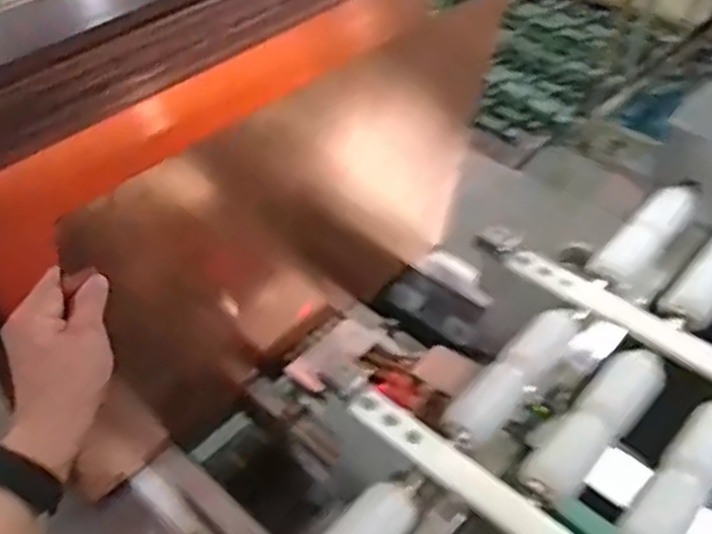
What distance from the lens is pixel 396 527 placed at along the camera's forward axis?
621mm

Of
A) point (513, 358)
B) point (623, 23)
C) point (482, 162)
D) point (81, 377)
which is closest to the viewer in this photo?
point (81, 377)

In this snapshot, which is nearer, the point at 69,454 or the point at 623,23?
the point at 69,454

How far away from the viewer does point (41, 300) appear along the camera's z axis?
0.514 metres

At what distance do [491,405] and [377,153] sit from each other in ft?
1.025

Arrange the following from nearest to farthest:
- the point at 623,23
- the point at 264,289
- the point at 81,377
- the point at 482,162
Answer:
the point at 81,377 < the point at 264,289 < the point at 482,162 < the point at 623,23

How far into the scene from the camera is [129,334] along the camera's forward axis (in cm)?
67.5

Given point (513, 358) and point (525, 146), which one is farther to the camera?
point (525, 146)

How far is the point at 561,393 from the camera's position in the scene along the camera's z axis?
30.21 inches

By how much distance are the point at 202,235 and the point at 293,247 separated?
0.192 metres

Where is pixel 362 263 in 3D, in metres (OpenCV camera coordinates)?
(0.004, -0.006, 1.027)

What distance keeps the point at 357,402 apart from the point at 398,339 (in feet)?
1.141

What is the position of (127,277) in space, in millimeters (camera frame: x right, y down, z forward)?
(-195, 8, 613)

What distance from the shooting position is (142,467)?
33.40 inches

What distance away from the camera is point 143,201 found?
558 mm

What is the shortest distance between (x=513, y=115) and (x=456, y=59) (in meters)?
1.954

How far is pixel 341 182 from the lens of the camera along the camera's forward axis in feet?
2.786

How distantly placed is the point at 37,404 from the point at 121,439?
0.303 meters

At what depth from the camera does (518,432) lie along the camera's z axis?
759mm

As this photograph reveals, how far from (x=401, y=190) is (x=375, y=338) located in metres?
0.194

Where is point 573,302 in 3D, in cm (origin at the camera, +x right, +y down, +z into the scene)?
(22.0, 3.5, 80.6)

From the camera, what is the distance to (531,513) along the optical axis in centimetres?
63.6

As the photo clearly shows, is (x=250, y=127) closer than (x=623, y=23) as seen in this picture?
Yes
